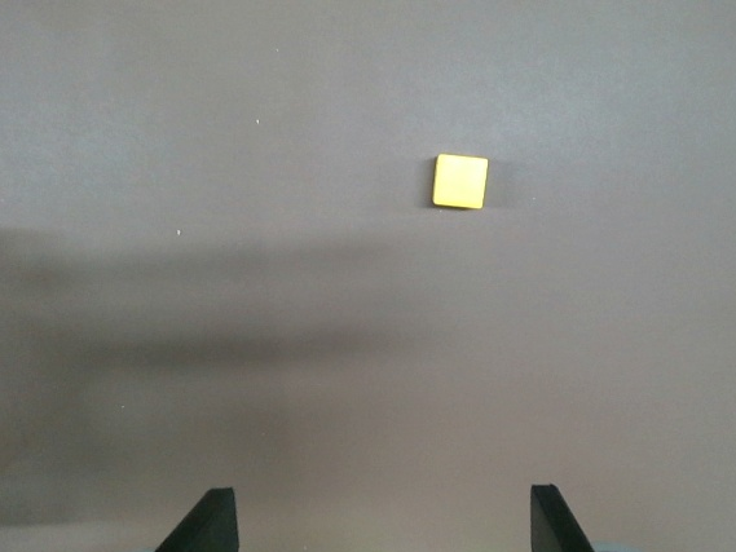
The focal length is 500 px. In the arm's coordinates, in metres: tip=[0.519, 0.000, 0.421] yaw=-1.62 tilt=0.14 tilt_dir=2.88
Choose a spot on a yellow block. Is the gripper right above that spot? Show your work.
Yellow block: at (461, 173)
Spot straight below the gripper: (415, 270)
Offset right in the picture ≈ 0.050 m
Offset up in the picture ≈ 0.108 m
Picture right, in the arm's axes = (cos(yaw), sin(yaw)) = (cos(-1.62), sin(-1.62)) = (-0.049, -0.999)
Picture up, in the arm's axes = (-sin(yaw), cos(yaw)) = (0.999, -0.049)
Move = offset right · picture right + offset up · picture up = 0.050 · (-0.049, -0.999) + 0.108 · (0.999, -0.049) = (0.105, -0.055) m
Target = tip + move = (0.519, 0.000) + (0.105, -0.055) = (0.624, -0.055) m
Distance to move = √(0.105² + (-0.055)²) = 0.119 m
Lined up (within 0.02 m)? 0.119 ≥ 0.02, so no
